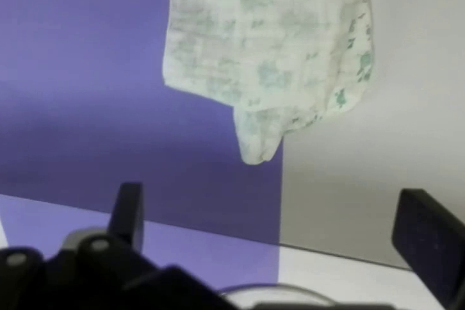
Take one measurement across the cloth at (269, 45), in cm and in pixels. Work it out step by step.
Real size ≈ 16.1 cm
Opposite edges: (165, 48), (371, 44)
Size in the image = √((371 - 165)² + (48 - 44)²) = 206 px
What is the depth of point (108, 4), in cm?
34.3
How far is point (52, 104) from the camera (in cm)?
37.8
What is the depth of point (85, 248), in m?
0.114
